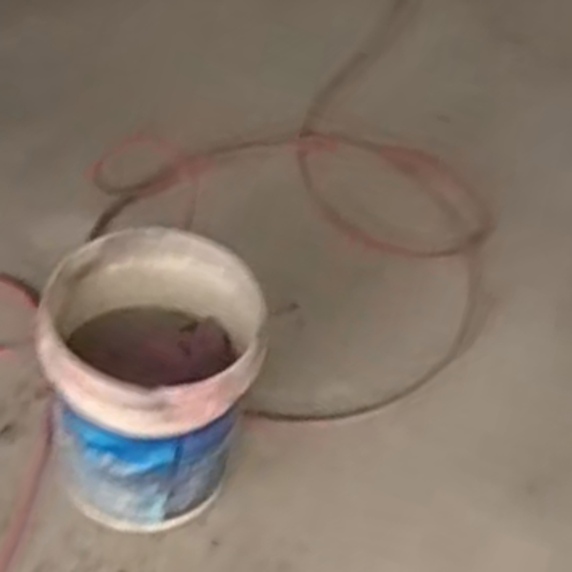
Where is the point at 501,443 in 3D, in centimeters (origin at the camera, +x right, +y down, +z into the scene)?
(34.8, 25.5, 184.4)

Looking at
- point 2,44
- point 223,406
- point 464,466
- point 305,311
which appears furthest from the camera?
point 2,44

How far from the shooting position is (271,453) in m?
1.793

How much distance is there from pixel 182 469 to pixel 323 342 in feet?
1.507

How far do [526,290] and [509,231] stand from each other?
0.146 metres

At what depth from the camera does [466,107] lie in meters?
2.315

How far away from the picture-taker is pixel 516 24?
2.380m

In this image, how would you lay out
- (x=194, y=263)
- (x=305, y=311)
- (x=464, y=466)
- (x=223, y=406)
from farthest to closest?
1. (x=305, y=311)
2. (x=464, y=466)
3. (x=194, y=263)
4. (x=223, y=406)

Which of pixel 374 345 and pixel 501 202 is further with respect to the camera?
pixel 501 202

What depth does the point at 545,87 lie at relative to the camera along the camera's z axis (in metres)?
2.355

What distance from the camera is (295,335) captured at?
1.968 m

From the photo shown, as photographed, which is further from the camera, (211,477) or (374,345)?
(374,345)

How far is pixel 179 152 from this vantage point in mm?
2110

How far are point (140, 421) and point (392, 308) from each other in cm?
75.0

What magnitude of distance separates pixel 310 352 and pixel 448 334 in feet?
0.839

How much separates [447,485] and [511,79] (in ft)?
3.165

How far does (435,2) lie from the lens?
239.1 cm

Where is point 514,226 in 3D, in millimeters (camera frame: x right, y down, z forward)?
(441, -117, 2170)

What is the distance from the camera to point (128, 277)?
5.365ft

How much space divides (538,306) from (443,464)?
0.401 metres

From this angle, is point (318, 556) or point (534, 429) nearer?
point (318, 556)

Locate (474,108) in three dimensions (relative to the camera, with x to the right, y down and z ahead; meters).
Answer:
(0.392, -0.371, 2.311)

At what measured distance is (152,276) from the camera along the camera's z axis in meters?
1.637
